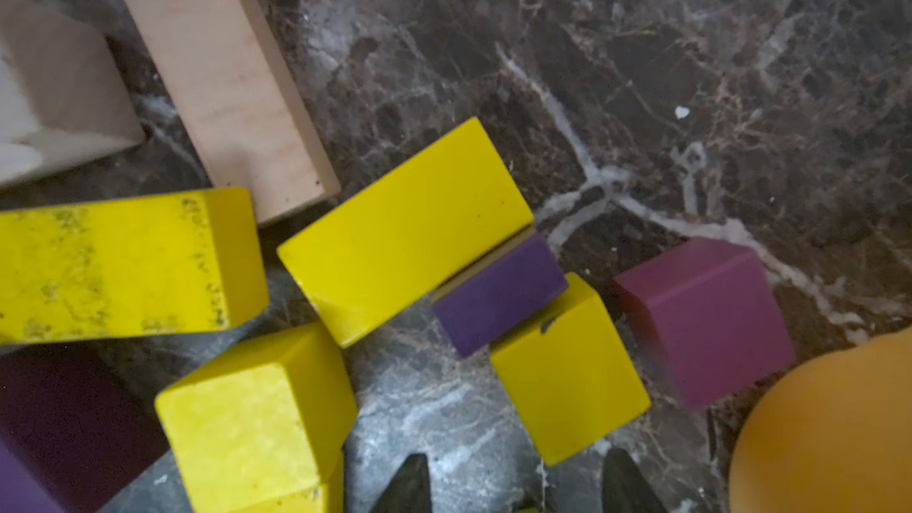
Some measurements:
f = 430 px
If a laser pointer's dot moved from the magenta cube at pixel (x=705, y=321) to the purple block at pixel (x=498, y=294) on a screen displaying this picture, would it travel right or left?
left
Which way in the image should the magenta cube at pixel (x=705, y=321) be dragged so it ends up nearer the purple block at pixel (x=498, y=294), left or right?
left
